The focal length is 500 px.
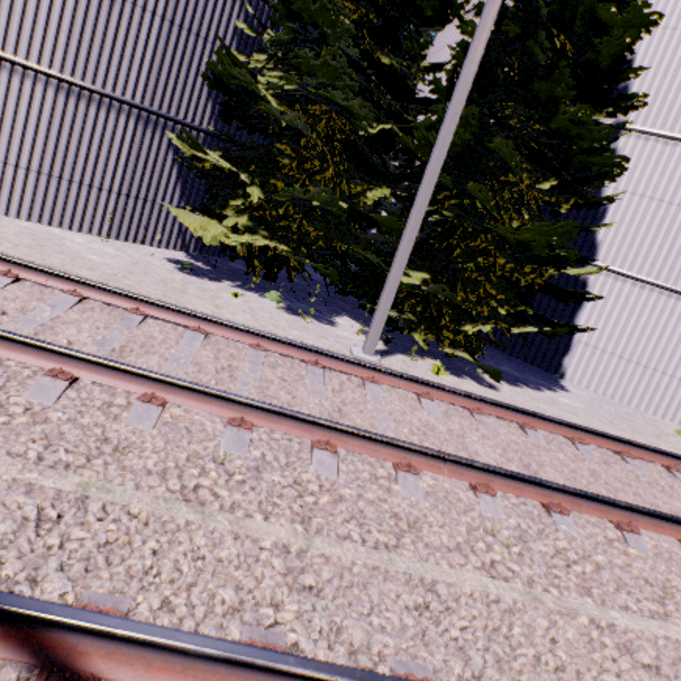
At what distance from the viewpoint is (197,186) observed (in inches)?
436

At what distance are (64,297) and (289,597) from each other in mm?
4571

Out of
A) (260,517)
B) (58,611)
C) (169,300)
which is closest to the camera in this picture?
(58,611)

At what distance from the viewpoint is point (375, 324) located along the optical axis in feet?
26.7

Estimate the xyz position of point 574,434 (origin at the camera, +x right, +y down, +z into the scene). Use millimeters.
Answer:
(3312, 1305, 7355)

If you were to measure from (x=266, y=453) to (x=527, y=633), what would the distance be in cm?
221

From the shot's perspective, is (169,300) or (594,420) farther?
(594,420)

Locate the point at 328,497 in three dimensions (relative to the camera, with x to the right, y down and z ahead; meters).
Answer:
(-0.10, 1.21, 4.07)

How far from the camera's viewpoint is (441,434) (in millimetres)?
5923

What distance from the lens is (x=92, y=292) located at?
241 inches

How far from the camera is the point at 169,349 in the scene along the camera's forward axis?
221 inches

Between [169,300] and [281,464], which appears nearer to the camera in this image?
[281,464]

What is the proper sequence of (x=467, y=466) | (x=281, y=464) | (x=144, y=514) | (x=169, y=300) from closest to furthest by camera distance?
(x=144, y=514) → (x=281, y=464) → (x=467, y=466) → (x=169, y=300)

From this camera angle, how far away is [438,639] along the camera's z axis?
307 cm

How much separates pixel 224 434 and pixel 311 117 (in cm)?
754

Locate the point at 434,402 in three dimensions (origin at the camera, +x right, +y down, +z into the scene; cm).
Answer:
(125, 79, 678)

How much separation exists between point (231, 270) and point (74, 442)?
8.07 metres

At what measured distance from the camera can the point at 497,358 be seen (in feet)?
39.3

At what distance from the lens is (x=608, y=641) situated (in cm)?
368

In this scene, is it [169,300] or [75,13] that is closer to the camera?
[169,300]

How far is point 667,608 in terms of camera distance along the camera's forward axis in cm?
436

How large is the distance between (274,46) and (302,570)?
10.2 meters

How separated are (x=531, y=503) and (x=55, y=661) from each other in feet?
13.7
